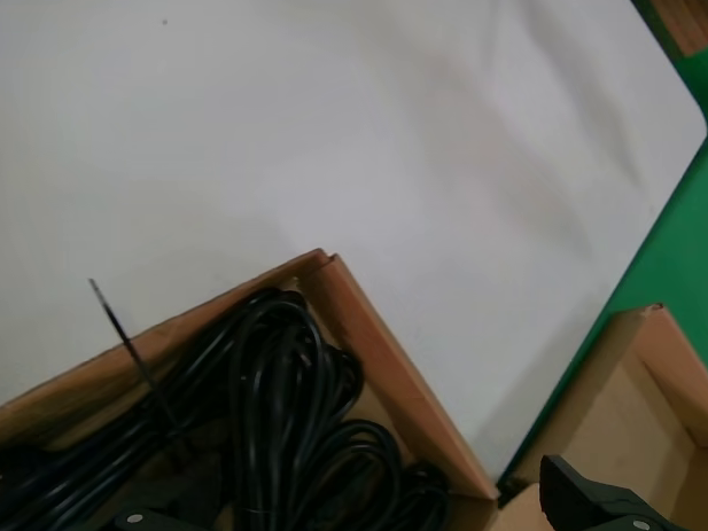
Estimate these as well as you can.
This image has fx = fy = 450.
Q1. i need the depth for the surface at <404, 205>
Round it. Reply in plain English.
A1. It's about 37 centimeters away.

Q2. What's the length of the vector from the surface at <458, 142> to the surface at <631, 416>? Round it. Reply in plain English.
A2. Roughly 32 centimeters in a straight line.

Q3. Is the camera more than 100 centimeters away from the surface at <537, 54>?
A3. No

